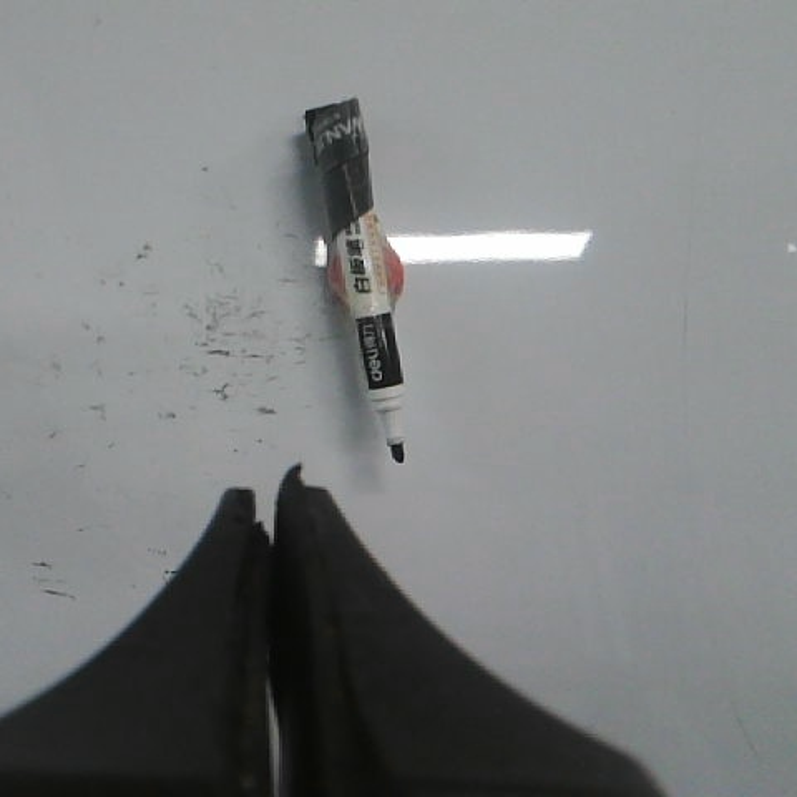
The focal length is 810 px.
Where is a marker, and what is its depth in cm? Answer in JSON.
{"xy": [336, 125], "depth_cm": 29.6}
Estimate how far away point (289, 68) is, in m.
0.320
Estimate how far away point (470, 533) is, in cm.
33.9
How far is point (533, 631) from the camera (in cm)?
34.3
